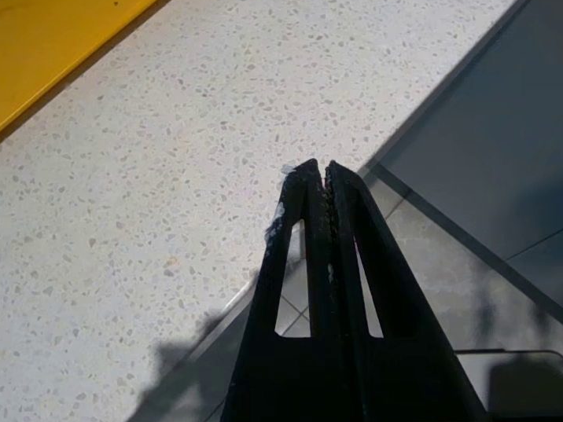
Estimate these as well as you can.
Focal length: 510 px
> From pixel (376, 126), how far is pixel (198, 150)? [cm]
10.6cm
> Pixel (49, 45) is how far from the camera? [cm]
31.3cm
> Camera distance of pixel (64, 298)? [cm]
26.7cm
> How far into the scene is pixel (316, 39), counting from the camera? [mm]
323mm
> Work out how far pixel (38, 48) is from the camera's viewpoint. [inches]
12.3in
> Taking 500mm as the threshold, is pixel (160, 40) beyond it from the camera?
no
